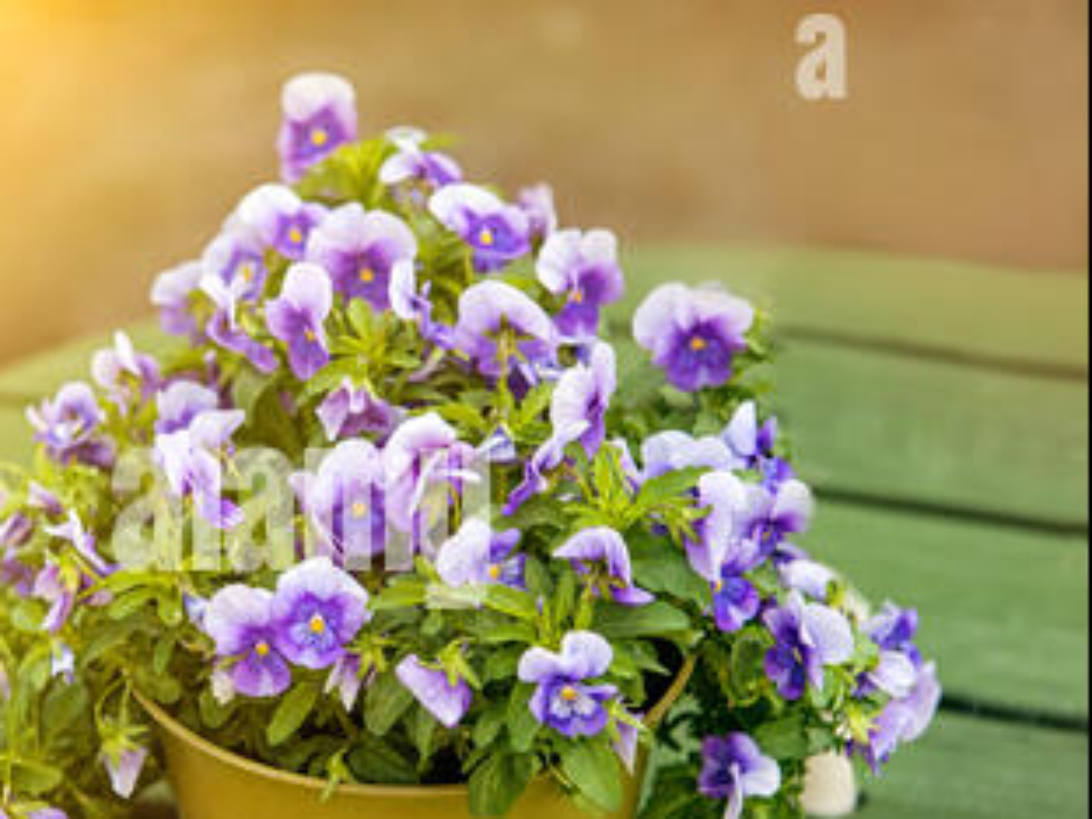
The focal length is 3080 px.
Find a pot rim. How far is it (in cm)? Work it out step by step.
Location: (369, 792)
Edges: (166, 729), (663, 715)
Apparent size = √((663 − 166)² + (729 − 715)²) = 497 px
Physical size ≈ 13.9 cm
Depth = focal length × physical size / apparent size = 3080 × 13.9 / 497 = 86.1 cm
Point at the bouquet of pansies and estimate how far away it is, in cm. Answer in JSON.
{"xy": [383, 547], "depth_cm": 83.6}
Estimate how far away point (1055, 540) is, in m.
1.151
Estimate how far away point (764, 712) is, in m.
0.892
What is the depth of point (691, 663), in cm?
86.2
